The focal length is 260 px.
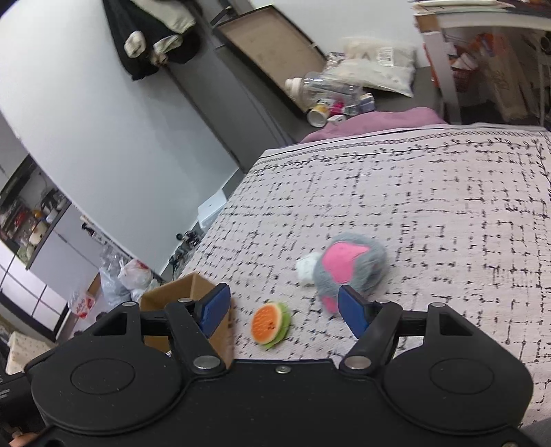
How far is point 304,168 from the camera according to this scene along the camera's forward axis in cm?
54.7

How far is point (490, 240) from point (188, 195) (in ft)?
5.073

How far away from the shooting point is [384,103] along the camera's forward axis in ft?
2.085

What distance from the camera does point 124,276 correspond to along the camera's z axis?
49.48 inches

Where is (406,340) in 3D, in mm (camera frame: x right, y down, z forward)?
(127, 117, 226)

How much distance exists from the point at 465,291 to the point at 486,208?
0.126 metres

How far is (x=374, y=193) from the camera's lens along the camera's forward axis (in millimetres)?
406

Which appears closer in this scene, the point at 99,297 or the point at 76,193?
the point at 76,193

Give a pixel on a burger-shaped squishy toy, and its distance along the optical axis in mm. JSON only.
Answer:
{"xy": [270, 323], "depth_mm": 319}

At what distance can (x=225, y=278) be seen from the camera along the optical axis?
1.529 feet

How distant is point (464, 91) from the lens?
18.68 inches

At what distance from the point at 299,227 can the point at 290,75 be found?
574 mm

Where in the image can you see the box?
[186,292]

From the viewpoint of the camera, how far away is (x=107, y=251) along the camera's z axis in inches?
55.39

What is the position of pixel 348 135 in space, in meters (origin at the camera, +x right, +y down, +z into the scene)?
(0.162, -0.225, 0.594)

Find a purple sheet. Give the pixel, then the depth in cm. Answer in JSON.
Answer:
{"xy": [372, 120], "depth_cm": 57.4}

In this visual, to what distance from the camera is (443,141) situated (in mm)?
375

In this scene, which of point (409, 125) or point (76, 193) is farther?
point (76, 193)

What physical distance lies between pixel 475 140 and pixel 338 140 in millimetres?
310

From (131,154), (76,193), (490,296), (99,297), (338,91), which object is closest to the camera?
(490,296)
